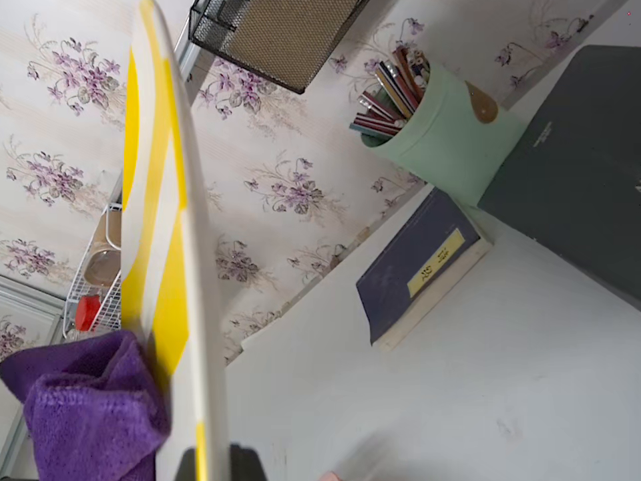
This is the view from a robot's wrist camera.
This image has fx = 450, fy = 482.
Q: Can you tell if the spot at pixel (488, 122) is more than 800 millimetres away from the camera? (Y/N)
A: N
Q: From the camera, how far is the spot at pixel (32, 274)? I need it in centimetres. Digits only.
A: 86.3
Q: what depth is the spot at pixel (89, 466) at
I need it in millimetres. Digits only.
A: 160
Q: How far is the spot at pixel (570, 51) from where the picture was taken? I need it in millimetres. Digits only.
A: 620
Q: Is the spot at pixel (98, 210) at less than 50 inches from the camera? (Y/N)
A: Y
